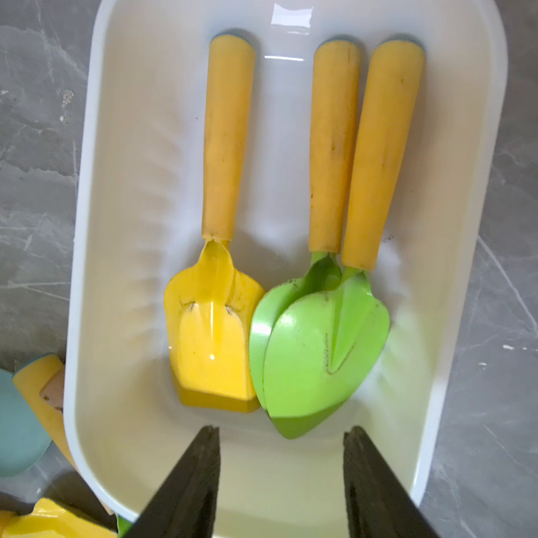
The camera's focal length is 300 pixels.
If your eyes travel down the frame, which of the shovel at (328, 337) or the yellow handle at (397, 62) is the final one they meet?
the shovel
Which half of the photo could be discarded by mistake without losing the yellow handle, right or left?
left
Reading the image line by line, starting at the top like a page of text, which of the shovel or the yellow handle comes earlier?
the yellow handle
